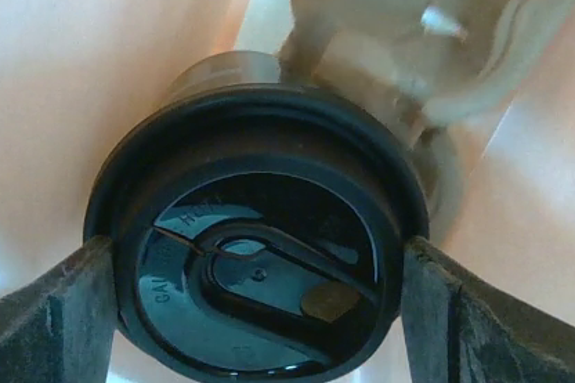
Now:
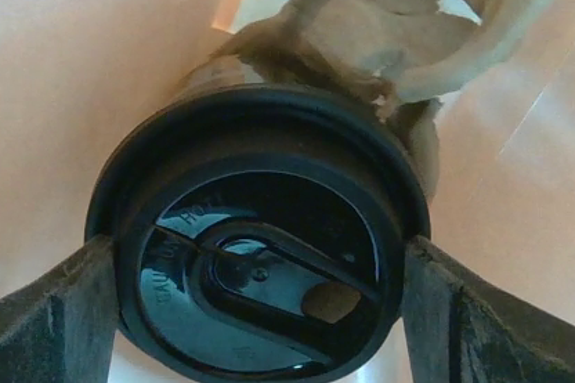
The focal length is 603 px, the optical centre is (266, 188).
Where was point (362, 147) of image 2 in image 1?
moved
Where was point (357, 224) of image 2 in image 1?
moved
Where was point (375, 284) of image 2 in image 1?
on the gripper
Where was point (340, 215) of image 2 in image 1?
moved
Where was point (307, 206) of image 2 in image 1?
moved
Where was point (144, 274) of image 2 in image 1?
moved
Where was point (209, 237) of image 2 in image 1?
moved
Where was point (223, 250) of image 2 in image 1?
moved
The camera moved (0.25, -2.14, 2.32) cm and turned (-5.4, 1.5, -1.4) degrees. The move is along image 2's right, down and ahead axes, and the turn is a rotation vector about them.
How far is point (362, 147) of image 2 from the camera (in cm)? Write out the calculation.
In image 1: it moved, so can't triangulate
Depth by eye: about 14.6 cm
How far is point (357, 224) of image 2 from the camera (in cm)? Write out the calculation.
In image 1: it moved, so can't triangulate
Depth by eye: about 14.3 cm
